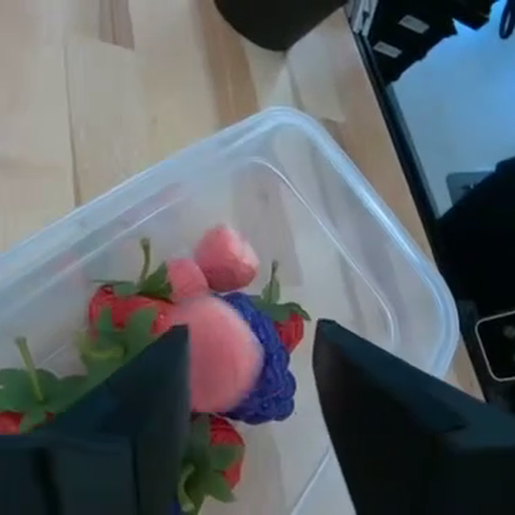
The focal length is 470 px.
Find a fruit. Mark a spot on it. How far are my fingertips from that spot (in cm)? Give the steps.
Where the fingertips would meet: at (250, 343), depth ≈ 11.0 cm
Fruit: at (226, 355), depth ≈ 16.3 cm
Ahead = object depth - fingertip depth = 16.3 - 11.0 = 5.3 cm
Right of the fingertips ≈ -0.3 cm
Down from the fingertips ≈ 1.4 cm
Distance = √(ahead² + right² + down²) = √(5.3² + (-0.3)² + 1.4²) = 5.5 cm
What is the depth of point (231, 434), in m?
0.18
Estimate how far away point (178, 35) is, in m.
0.31
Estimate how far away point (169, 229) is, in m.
0.24
